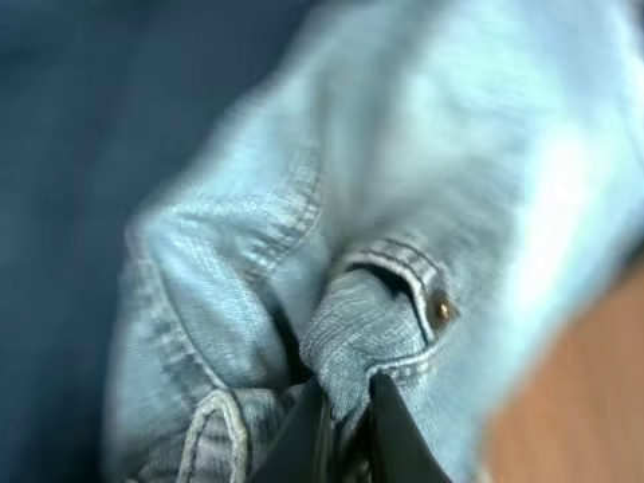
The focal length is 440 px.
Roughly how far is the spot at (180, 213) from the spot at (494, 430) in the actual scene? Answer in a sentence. That's roughly 266 millimeters.
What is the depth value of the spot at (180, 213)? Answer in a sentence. The camera is 190 millimeters from the spot at (180, 213).
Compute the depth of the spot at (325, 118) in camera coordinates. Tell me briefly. Depth: 218 millimeters.
